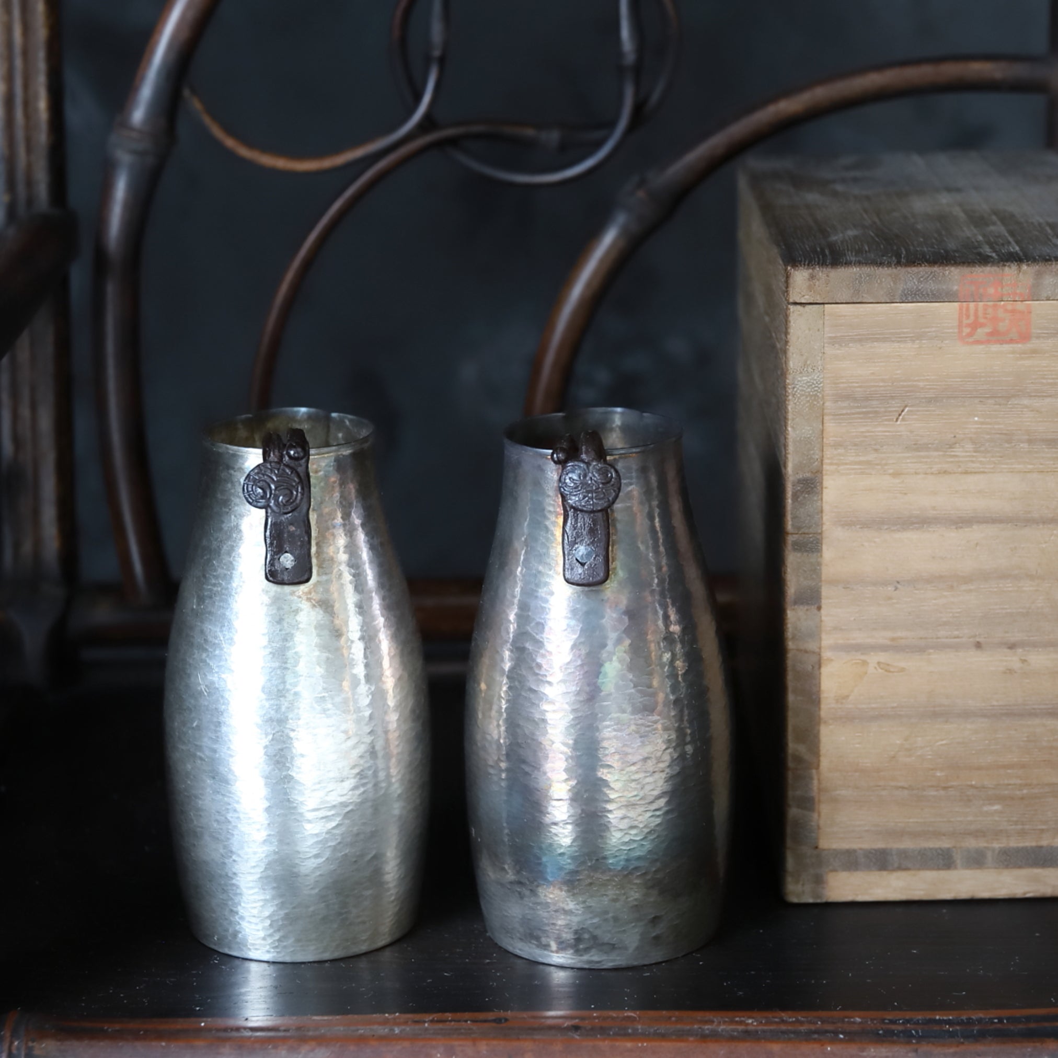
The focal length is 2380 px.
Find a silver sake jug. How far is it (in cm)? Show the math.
Location: (598, 700)
Opposite edges: (594, 409), (602, 963)
Apparent span = sqrt((602 - 594)^2 + (963 - 409)^2) = 554 px
True span: about 15.2 cm
Distance from the camera = focal length * true span / apparent span = 2380 * 15.2 / 554 = 65.3 cm
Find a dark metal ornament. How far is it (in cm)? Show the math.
Location: (284, 506)
Opposite edges: (279, 434), (288, 583)
Apparent span = sqrt((288 - 279)^2 + (583 - 434)^2) = 149 px
True span: about 4.0 cm
Distance from the camera = focal length * true span / apparent span = 2380 * 4.0 / 149 = 63.9 cm
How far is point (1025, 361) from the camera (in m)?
0.662
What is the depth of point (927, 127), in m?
0.964
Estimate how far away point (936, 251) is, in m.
0.662
